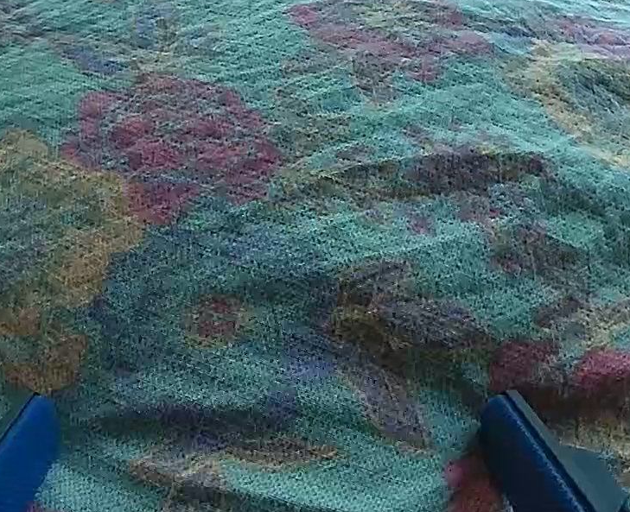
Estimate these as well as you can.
point (142, 144)/point (281, 338) farther from lens:
point (142, 144)
camera range to point (466, 309):
119 mm
point (56, 79) depth estimate:
160 mm
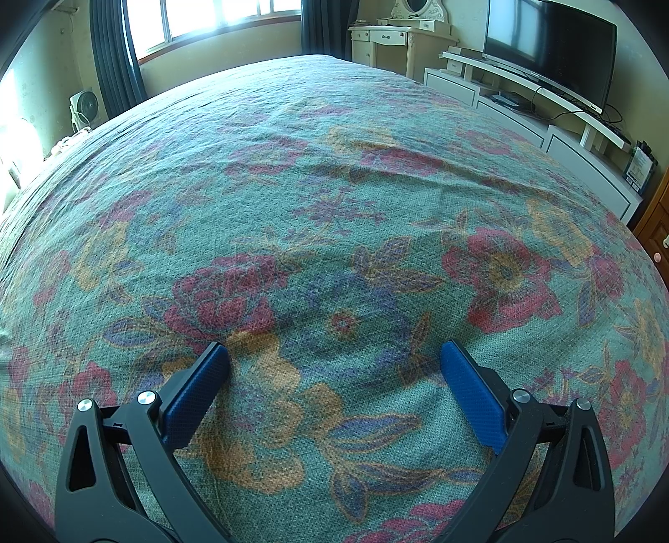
point (156, 167)/point (230, 193) farther from lens:
point (156, 167)
camera range to point (284, 218):
154 mm
point (373, 238) depth estimate:
140 mm
